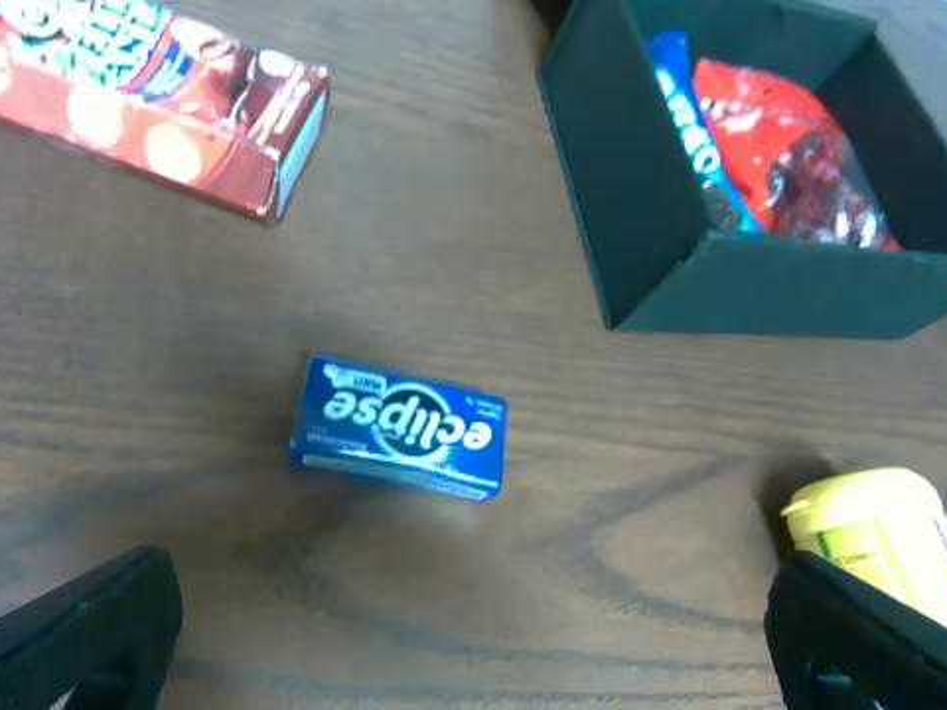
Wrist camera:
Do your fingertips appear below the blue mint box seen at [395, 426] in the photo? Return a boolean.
True.

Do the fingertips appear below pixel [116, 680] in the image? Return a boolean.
False.

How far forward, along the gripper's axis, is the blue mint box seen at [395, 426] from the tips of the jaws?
Looking down the gripper's axis, the fingertips are behind the blue mint box seen at [395, 426] by 12.3 cm.

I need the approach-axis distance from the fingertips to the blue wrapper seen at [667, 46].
Along the tool axis, the blue wrapper seen at [667, 46] sits beyond the tool tip by 33.4 cm.

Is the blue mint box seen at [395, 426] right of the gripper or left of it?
To grasp the blue mint box seen at [395, 426], the jaws have to slide left.

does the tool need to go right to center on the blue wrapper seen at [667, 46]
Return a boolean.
True

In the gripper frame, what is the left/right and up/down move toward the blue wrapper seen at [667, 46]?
The sideways and vertical offset from the gripper's axis to the blue wrapper seen at [667, 46] is 11.3 cm right and 7.1 cm up.

